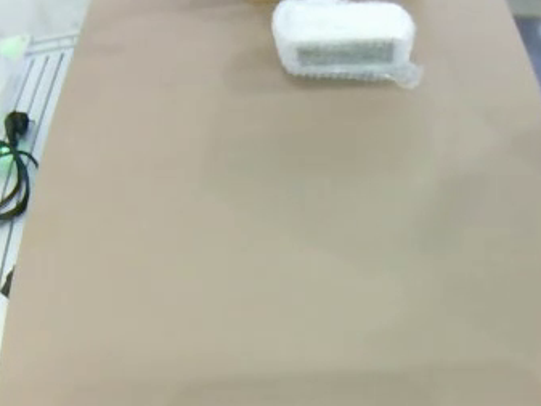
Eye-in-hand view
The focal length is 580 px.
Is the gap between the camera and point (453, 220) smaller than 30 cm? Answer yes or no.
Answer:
No.
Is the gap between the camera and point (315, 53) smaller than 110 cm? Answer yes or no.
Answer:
Yes.
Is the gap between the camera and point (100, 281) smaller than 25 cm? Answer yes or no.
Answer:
No.
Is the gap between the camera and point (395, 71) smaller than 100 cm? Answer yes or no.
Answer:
Yes.
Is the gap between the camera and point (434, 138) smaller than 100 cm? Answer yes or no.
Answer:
Yes.
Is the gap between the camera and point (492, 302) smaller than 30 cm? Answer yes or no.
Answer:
No.
